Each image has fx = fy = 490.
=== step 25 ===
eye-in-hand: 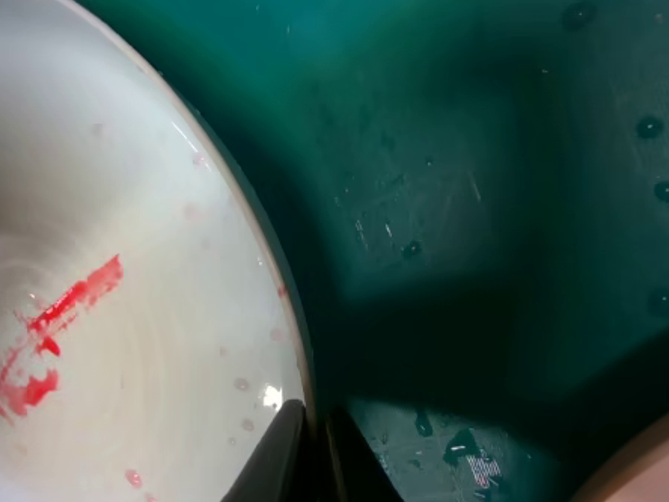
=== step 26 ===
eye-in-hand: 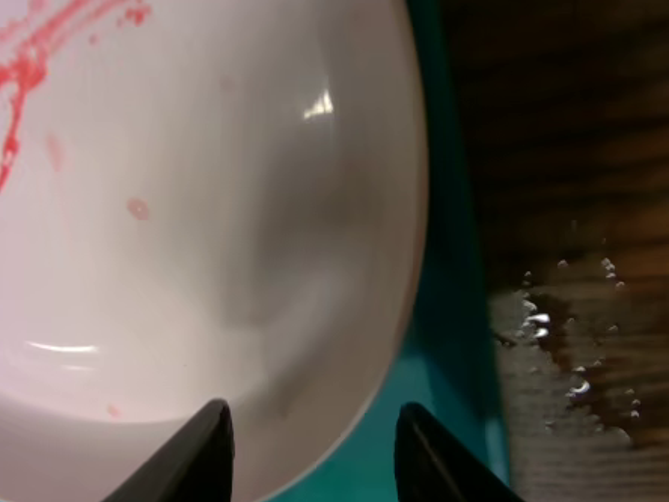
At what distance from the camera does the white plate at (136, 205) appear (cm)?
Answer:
10.8 centimeters
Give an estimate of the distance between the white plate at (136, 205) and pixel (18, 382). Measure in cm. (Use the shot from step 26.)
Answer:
7.5 centimeters
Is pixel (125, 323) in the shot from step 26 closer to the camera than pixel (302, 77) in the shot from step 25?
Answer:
no
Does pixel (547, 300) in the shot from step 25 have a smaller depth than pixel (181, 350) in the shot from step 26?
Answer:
yes
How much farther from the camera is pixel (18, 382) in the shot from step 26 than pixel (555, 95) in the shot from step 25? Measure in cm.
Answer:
5.5 centimeters
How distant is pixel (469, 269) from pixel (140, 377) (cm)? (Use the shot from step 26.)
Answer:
8.8 centimeters
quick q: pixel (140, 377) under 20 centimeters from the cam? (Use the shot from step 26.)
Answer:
yes
